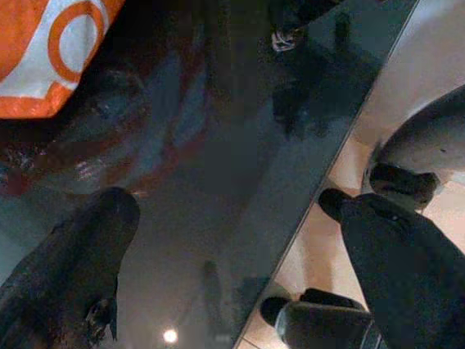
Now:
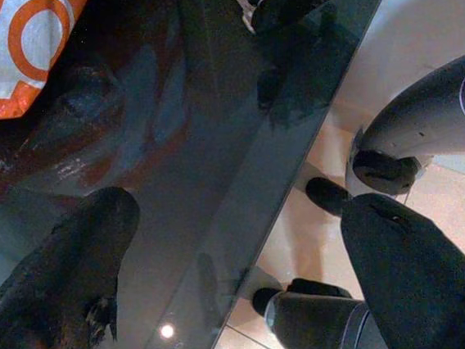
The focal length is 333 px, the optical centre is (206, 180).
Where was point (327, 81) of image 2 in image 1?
[350, 94]
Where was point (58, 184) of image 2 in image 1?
[78, 183]
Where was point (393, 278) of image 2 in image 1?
on the gripper
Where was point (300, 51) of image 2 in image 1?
[324, 63]
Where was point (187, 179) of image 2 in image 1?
[207, 184]
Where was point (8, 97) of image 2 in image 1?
[42, 96]
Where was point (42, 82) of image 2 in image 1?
[75, 83]
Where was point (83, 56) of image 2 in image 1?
[111, 60]
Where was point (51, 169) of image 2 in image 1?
[73, 168]
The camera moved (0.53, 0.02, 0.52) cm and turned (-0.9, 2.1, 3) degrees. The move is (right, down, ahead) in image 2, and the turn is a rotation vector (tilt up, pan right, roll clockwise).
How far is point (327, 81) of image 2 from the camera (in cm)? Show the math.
Match in image 1: (350, 94)
Lens distortion: small
Corrected for the turn = (350, 94) rotated by (0.9, -2.1, -3) degrees = (332, 83)
Shift in x = 332 - 327 = 5 px, too small to triangulate
Depth ≈ 25.5 cm
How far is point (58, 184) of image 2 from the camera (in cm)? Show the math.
Match in image 1: (78, 183)
Lens distortion: small
Corrected for the turn = (78, 183) rotated by (0.9, -2.1, -3) degrees = (64, 185)
Shift in x = 64 - 58 = 6 px, too small to triangulate
Depth ≈ 26.0 cm
